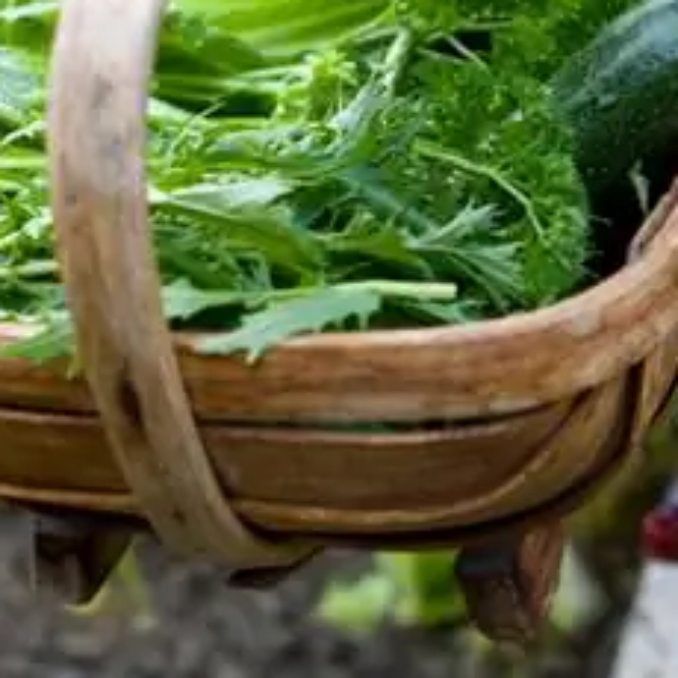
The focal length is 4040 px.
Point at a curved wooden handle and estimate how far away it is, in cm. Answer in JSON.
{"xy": [122, 175], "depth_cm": 139.9}
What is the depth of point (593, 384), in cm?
145.7
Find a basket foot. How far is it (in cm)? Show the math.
Pixel: (511, 582)
Opposite edges: (481, 632), (549, 523)
Span in the image = √((549 - 481)² + (632 - 523)²) = 128 px
Physical span ≈ 5.0 cm
Distance from the camera = focal length × physical span / span in the image = 4040 × 5.0 / 128 = 157.8 cm
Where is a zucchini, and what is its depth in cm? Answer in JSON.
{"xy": [652, 89], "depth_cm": 158.9}
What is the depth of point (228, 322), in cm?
146.9
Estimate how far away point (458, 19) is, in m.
1.655
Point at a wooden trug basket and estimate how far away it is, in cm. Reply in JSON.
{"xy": [284, 408], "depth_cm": 143.2}
